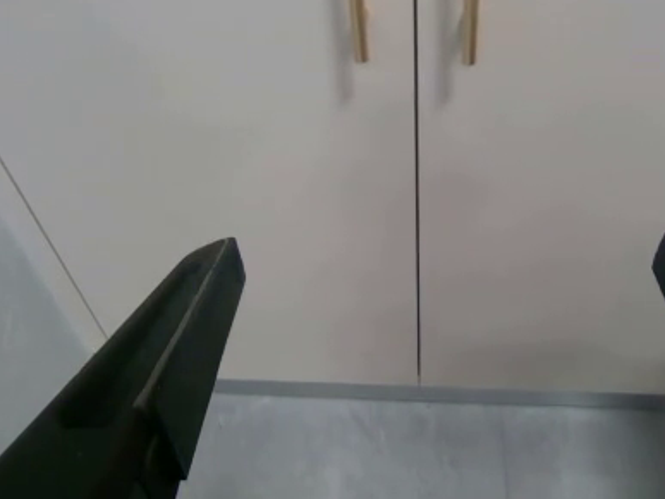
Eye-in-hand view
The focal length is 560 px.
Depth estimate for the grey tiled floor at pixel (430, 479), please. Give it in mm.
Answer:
708mm.
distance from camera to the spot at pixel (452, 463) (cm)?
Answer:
72.0cm.
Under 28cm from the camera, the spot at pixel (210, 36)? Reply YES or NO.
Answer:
NO.
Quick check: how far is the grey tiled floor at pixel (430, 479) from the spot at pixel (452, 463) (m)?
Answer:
0.037m.
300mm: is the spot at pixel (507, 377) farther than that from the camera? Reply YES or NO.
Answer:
YES.
